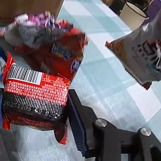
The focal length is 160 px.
| pixel 45,16 camera depth (millimetres) | 210 |
| pixel 145,110–the red bag near 52,50 distance (millimetres) | 215 |
| estimated 3D distance, pixel 7,38 to the purple wrapper near 37,19 (millimetres) | 79 |
| depth reading for the red bag near 52,50 (millimetres) | 226 |
| the purple wrapper near 37,19 distance from viewpoint (millimetres) | 203 |
